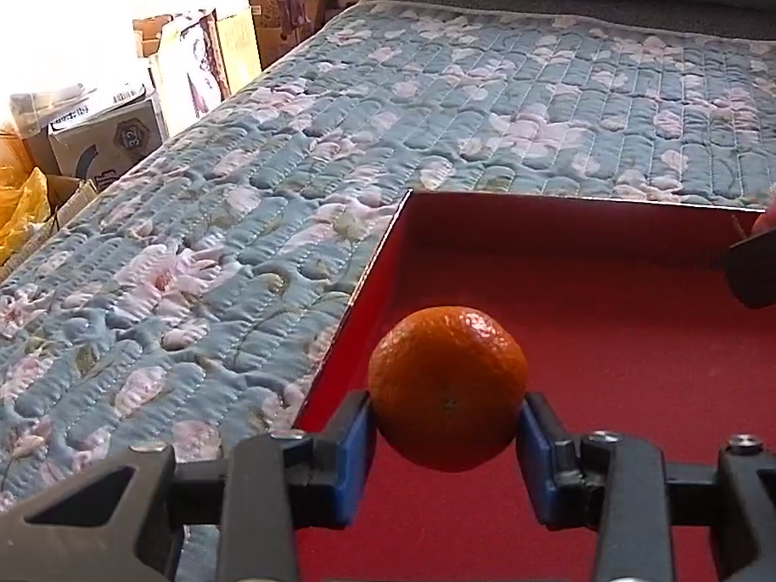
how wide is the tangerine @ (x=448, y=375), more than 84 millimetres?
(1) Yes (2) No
(2)

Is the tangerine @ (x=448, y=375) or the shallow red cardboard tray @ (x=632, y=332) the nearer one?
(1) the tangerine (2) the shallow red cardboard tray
(1)

